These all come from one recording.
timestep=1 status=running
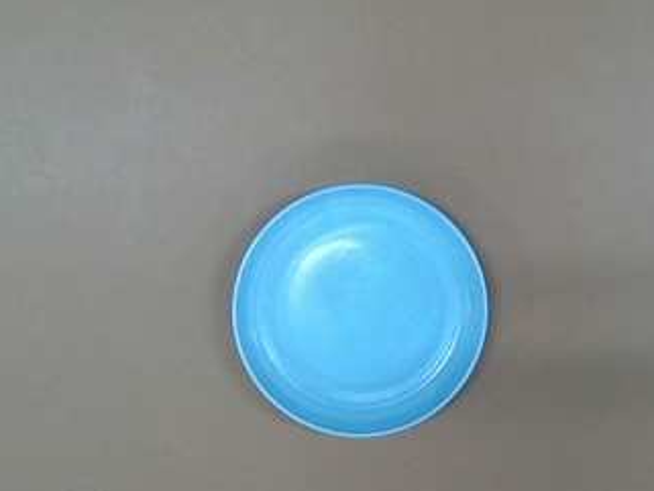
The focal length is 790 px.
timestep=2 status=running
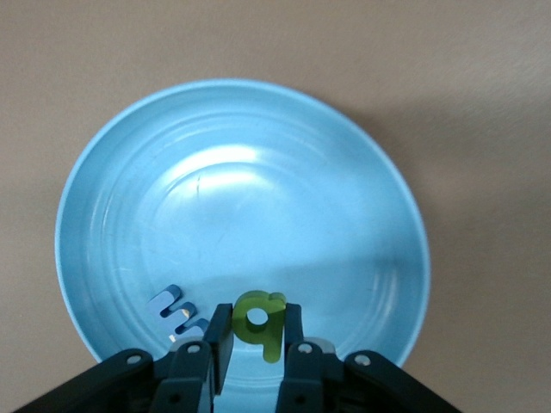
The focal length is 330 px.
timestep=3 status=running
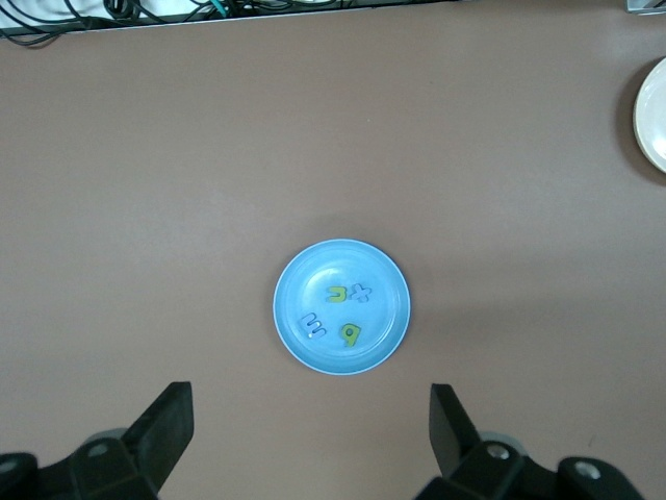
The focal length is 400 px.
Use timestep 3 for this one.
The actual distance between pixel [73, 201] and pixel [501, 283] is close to 26 in.
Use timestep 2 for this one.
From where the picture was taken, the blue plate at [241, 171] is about 7 in away.
